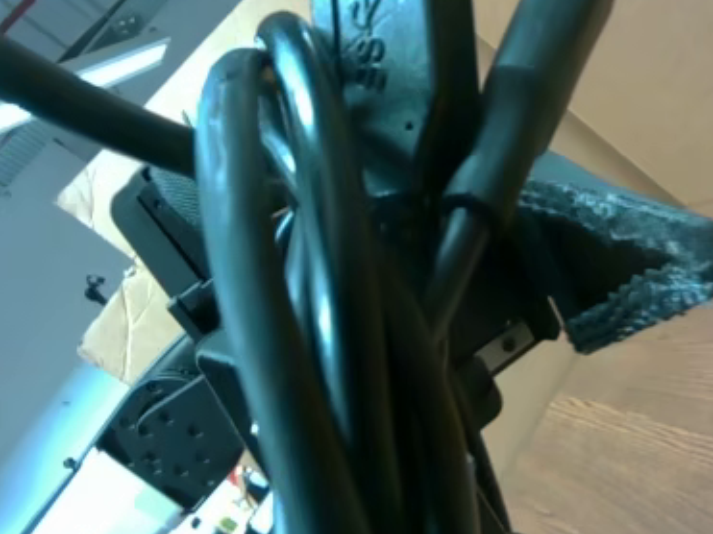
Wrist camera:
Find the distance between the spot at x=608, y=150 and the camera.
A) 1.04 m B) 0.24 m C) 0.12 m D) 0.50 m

A

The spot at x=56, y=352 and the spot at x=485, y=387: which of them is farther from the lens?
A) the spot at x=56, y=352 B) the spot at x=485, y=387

A

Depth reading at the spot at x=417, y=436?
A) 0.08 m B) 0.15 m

A

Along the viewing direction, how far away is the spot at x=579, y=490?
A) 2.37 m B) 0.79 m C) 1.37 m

B

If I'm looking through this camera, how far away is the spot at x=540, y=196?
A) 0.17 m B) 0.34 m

A

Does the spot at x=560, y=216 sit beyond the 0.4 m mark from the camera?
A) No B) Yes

A

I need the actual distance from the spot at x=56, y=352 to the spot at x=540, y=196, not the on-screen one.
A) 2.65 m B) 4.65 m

B

